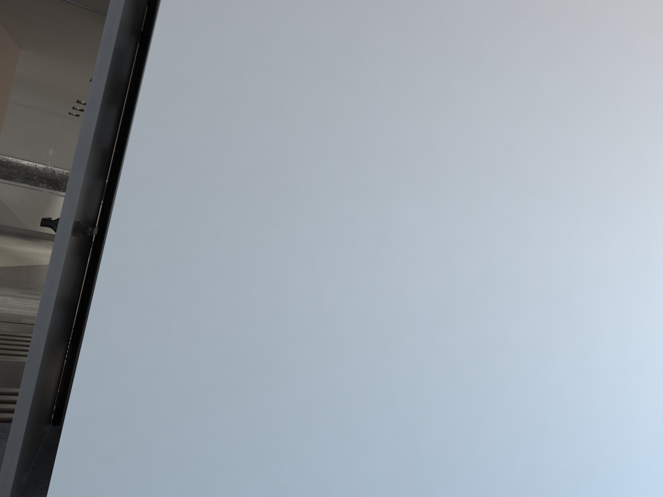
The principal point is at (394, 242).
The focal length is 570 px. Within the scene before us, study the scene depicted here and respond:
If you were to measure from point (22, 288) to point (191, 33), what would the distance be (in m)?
5.59

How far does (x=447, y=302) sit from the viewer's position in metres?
1.71

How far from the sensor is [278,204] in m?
1.48

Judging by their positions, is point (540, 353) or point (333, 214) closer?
point (333, 214)

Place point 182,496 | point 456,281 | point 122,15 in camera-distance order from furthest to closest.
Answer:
point 122,15
point 456,281
point 182,496

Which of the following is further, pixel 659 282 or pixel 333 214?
pixel 659 282

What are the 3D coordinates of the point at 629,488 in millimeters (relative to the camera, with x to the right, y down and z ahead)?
(849, 891, 2062)

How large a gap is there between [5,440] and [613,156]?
105 inches

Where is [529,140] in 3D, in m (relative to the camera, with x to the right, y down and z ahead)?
(0.43, -0.32, 1.79)

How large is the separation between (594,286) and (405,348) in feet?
2.37

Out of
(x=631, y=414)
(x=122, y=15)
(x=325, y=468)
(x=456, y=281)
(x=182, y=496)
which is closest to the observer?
(x=182, y=496)

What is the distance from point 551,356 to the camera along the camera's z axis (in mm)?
1880

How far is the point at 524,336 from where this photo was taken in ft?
6.01

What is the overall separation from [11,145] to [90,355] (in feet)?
40.0

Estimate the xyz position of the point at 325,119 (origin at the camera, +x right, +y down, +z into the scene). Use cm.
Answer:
(-18, -33, 152)

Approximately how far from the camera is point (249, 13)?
4.67 ft

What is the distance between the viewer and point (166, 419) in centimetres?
140

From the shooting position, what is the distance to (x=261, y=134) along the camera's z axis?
4.77ft

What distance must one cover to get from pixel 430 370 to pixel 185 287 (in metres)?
0.74

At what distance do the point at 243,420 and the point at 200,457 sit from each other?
0.13m

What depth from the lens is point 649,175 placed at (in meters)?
2.01

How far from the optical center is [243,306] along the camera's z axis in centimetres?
146

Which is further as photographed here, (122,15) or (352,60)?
(122,15)
